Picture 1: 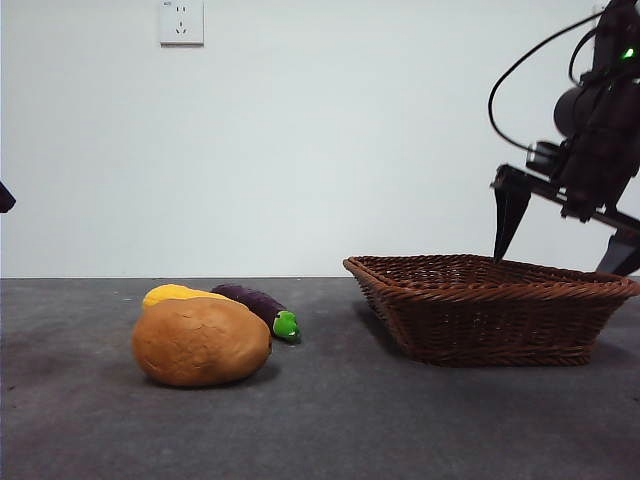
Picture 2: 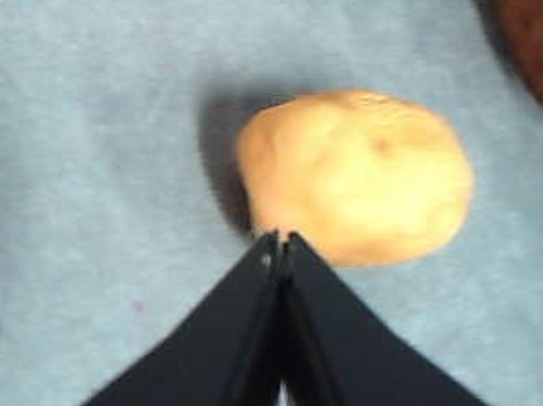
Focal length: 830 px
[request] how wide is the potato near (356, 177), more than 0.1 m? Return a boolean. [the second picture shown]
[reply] false
